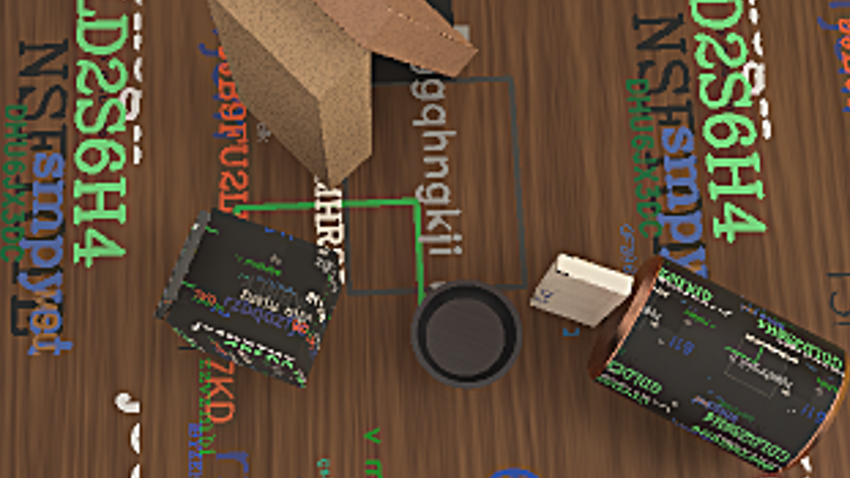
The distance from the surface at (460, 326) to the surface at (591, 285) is 9.3 cm.
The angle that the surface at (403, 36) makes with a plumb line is 0°.
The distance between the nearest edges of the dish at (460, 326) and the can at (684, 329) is 3.6 cm.
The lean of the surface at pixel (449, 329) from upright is 90°.
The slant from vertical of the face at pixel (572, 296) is 0°.
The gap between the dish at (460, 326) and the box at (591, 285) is 1.1 cm.
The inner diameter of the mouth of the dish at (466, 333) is 5.5 cm.
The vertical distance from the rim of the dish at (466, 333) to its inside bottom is 1.0 cm.
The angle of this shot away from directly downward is 16°.
